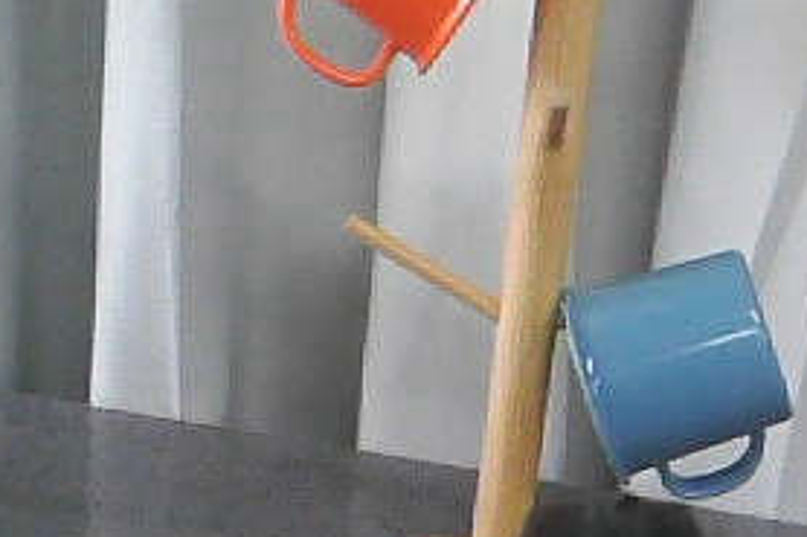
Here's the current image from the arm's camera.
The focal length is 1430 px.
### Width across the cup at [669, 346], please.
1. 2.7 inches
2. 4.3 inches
1

